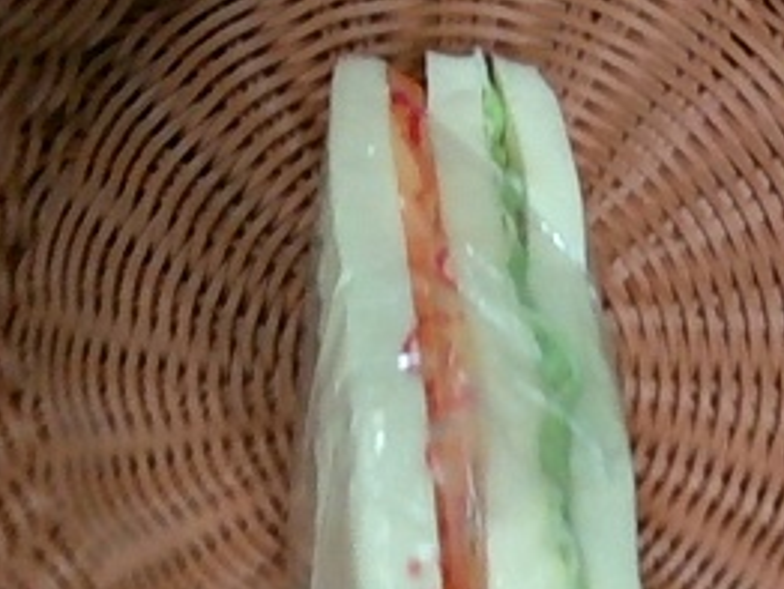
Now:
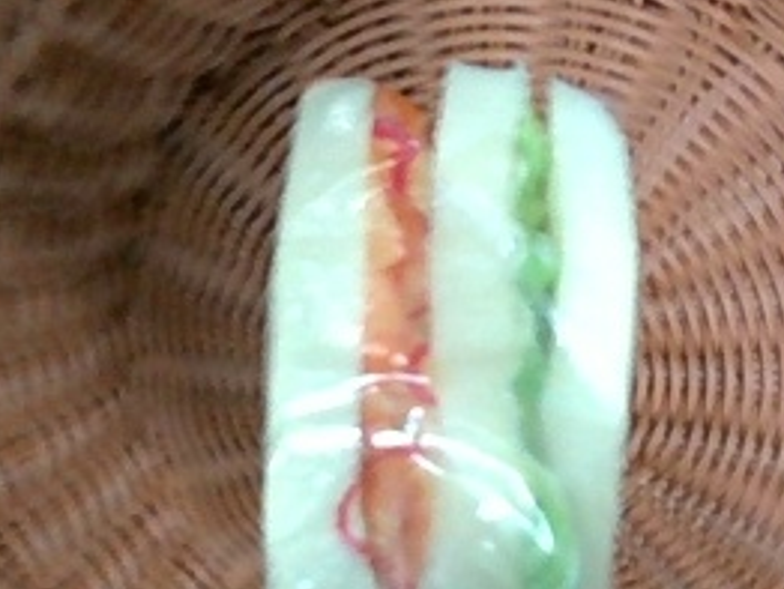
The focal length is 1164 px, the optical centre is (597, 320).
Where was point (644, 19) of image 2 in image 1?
out of view
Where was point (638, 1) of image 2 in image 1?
out of view
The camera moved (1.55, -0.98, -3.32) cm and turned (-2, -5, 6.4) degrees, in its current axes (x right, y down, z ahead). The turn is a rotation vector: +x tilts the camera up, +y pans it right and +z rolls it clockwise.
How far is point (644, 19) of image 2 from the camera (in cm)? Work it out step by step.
Same point in image 1: out of view, so can't triangulate
Depth by eye ≈ 28.7 cm
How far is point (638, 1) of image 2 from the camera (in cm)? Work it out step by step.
Same point in image 1: out of view, so can't triangulate
Depth by eye ≈ 28.6 cm
